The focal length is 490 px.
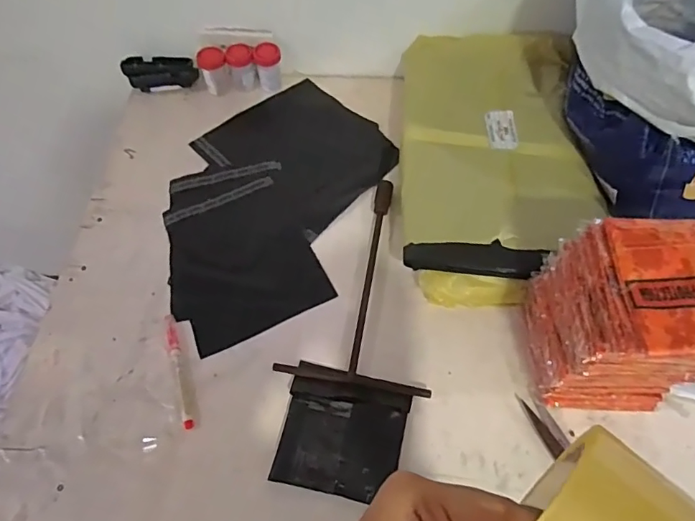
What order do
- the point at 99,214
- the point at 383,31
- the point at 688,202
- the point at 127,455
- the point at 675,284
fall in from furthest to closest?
the point at 383,31 > the point at 99,214 > the point at 688,202 > the point at 127,455 > the point at 675,284

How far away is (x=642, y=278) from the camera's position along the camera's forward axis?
0.420m

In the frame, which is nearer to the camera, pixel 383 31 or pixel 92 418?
pixel 92 418

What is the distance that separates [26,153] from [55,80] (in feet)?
0.787

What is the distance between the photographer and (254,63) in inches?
31.09

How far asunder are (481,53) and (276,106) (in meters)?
0.333

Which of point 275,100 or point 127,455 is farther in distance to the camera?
point 275,100

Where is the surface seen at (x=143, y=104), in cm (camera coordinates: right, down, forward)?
(-33.2, -25.5, 79.8)

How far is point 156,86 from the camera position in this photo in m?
0.801

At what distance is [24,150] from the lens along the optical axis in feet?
4.835

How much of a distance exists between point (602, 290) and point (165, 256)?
52.1 centimetres

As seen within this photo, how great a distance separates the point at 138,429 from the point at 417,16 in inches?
27.83

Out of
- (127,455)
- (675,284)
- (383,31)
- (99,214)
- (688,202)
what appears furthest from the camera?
(383,31)

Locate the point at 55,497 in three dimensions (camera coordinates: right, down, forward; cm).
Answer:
(-30.0, 24.4, 50.2)

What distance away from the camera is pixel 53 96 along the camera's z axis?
4.763ft

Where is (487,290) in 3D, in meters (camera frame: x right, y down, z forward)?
(0.178, 0.039, 0.623)

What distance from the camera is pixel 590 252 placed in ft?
1.496

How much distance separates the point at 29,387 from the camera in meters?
0.574

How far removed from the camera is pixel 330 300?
630 mm

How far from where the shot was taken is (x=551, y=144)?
675mm

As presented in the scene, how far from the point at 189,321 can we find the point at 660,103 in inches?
23.23

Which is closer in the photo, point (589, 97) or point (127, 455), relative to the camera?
point (127, 455)

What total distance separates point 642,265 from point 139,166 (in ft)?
2.197
